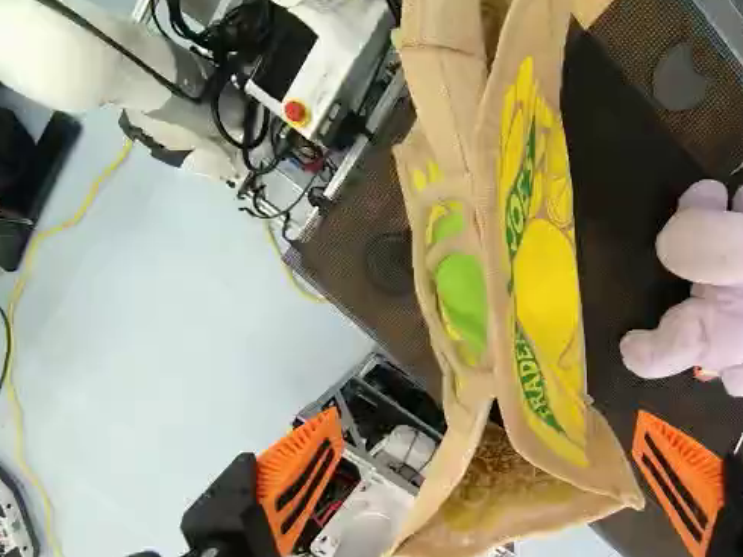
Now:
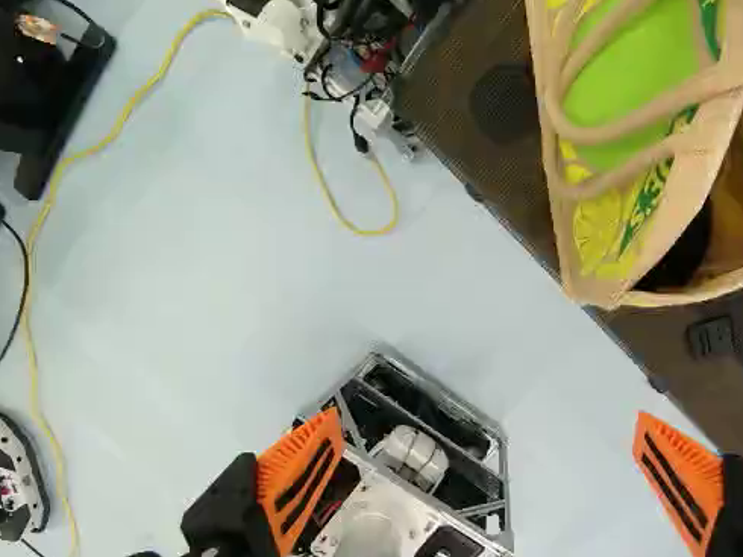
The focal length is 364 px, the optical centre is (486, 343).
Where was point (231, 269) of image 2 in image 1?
[197, 333]
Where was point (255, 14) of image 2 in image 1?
[178, 165]
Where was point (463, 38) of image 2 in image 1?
[351, 211]
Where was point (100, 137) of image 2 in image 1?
[71, 213]
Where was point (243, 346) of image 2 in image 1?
[212, 403]
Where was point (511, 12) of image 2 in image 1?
[392, 190]
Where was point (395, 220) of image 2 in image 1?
hidden
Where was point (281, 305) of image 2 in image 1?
[246, 366]
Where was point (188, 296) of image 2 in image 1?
[159, 358]
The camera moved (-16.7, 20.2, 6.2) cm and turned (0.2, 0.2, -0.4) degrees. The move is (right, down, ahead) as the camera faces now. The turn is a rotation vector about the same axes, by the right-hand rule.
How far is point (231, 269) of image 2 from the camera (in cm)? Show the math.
Same point in image 1: (197, 333)
Lens distortion: small
With the camera's turn undone = (197, 333) rotated by (-0.2, -0.2, 0.4) degrees = (195, 332)
Disparity in y = 332 - 269 = 63 px
Pixels from centre = 332 - 343 = -11 px
Depth = (focal length * move down - pixels from centre * move ahead) / disparity = (364 * 20.2 - (-11) * 6.2) / 63 = (7352.8 - (-68.2)) / 63 = 7421 / 63 = 117.8 cm
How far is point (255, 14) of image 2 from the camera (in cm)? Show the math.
Same point in image 1: (178, 165)
Lens distortion: too large to triangulate
Estimated depth ~ 54.5 cm
